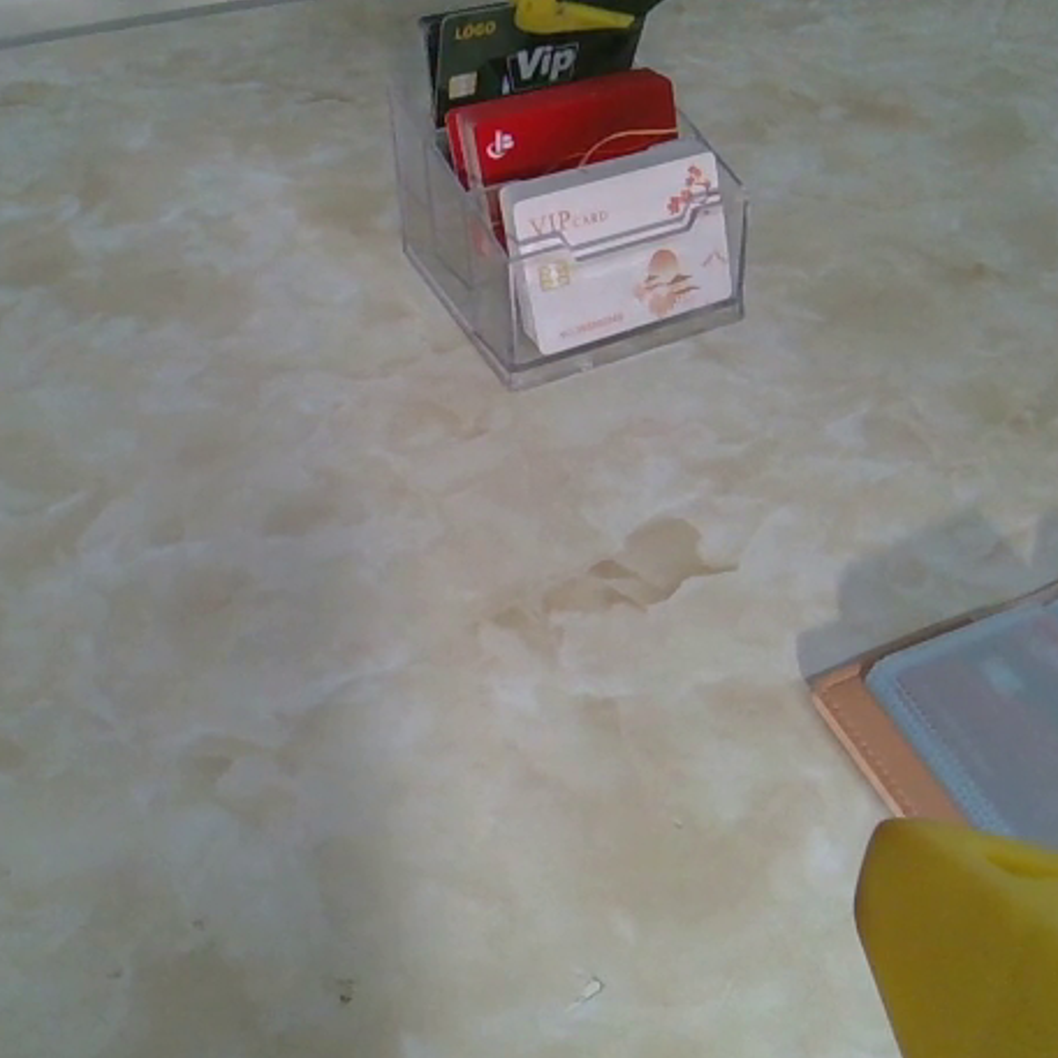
Test: the reddish credit card near x=589, y=121 width greater than 2 inches? Answer: no
How far from the dark VIP credit card near x=482, y=56 is the reddish credit card near x=589, y=121, in inches? Number only. Answer: 1.8
